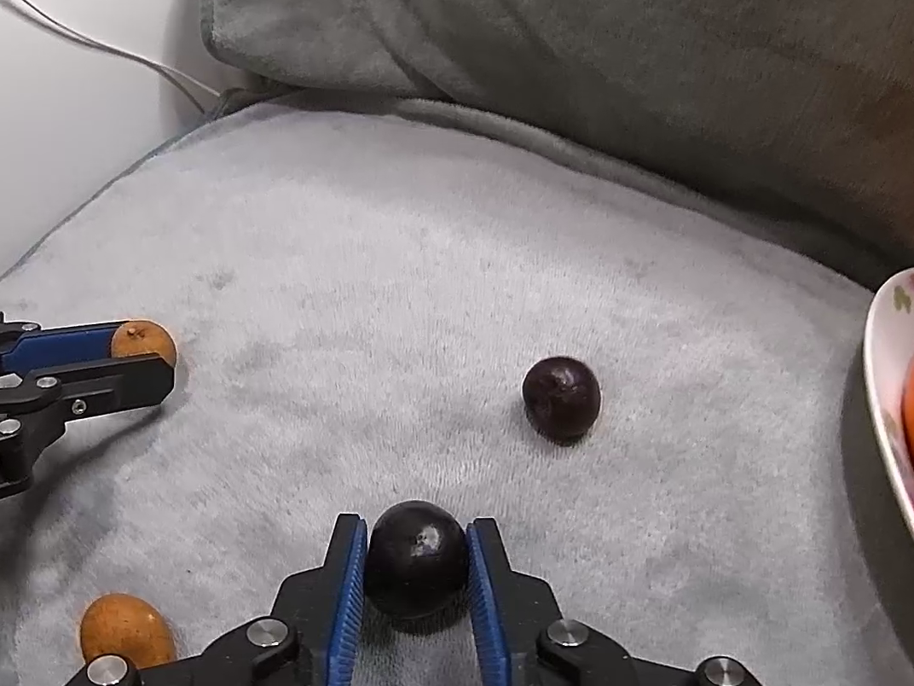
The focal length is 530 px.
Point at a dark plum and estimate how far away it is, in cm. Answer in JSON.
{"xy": [417, 557], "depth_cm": 11.0}
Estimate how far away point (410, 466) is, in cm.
15.3
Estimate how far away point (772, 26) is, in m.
0.12
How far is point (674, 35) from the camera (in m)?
0.16
